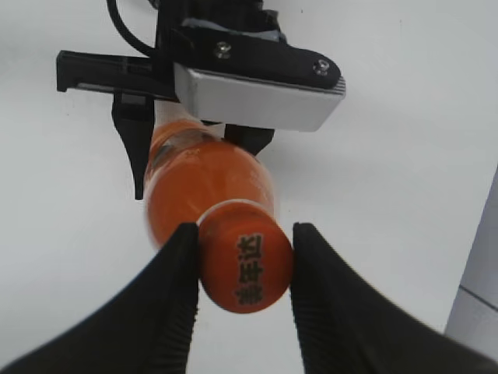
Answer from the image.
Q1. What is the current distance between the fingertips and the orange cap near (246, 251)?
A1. 14 mm

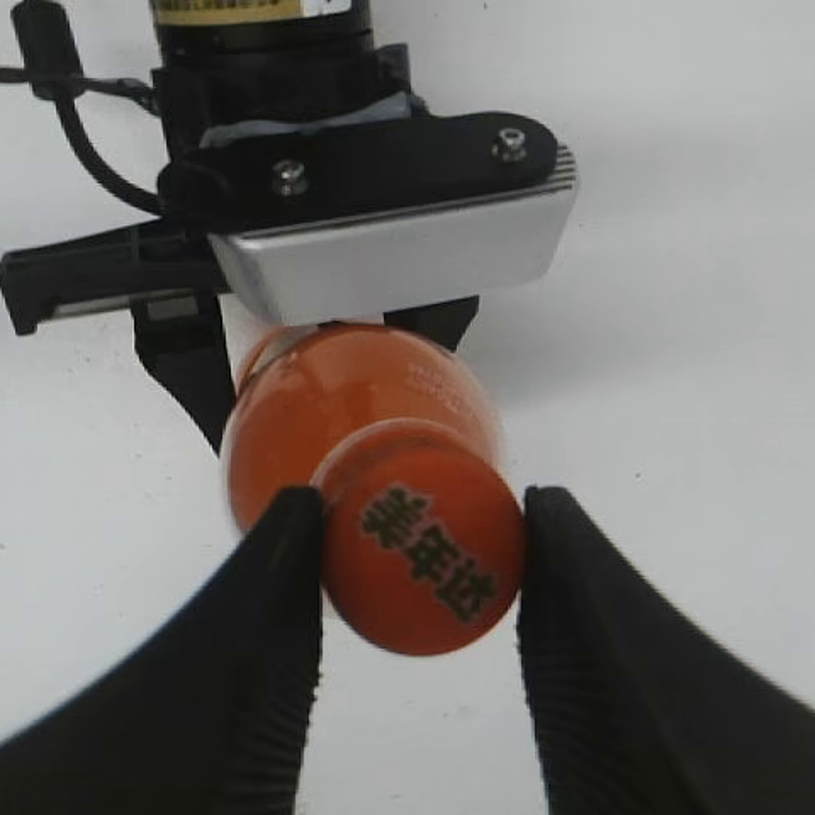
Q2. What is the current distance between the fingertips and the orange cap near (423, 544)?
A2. 11 mm

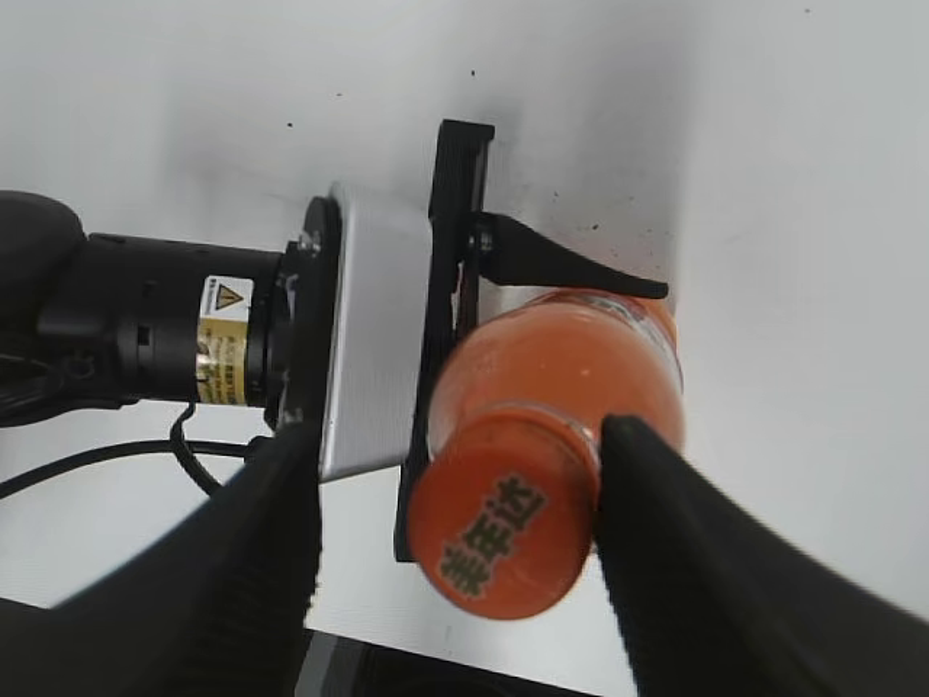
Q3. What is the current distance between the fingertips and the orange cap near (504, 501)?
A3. 12 mm

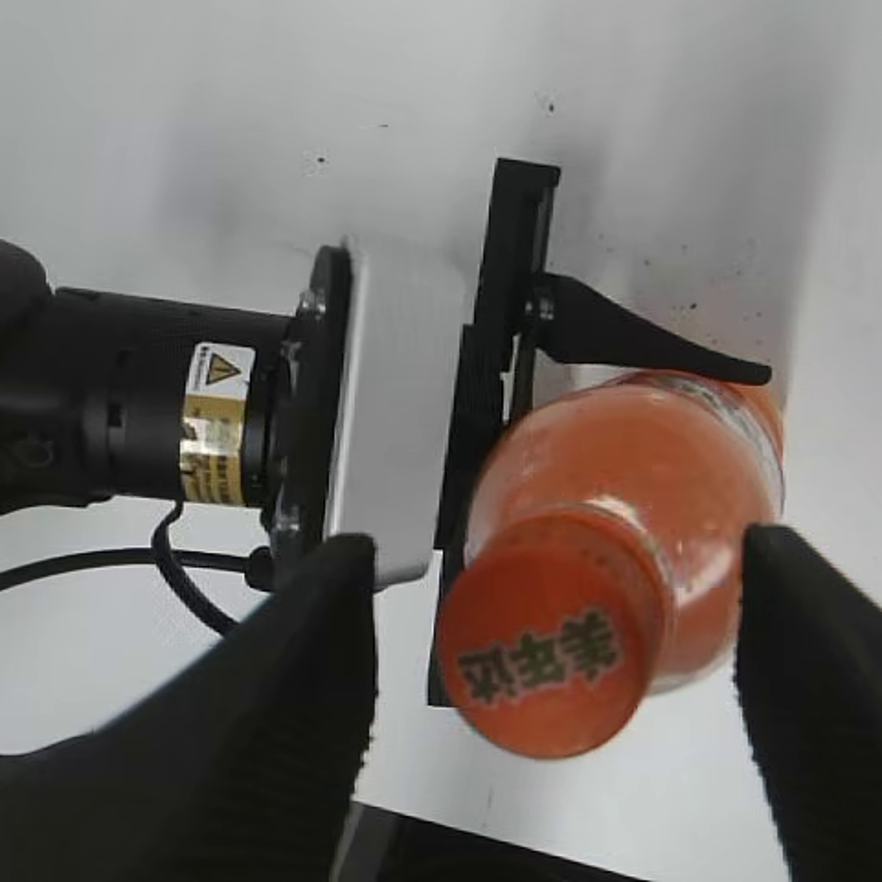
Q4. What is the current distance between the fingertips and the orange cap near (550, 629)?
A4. 6 mm

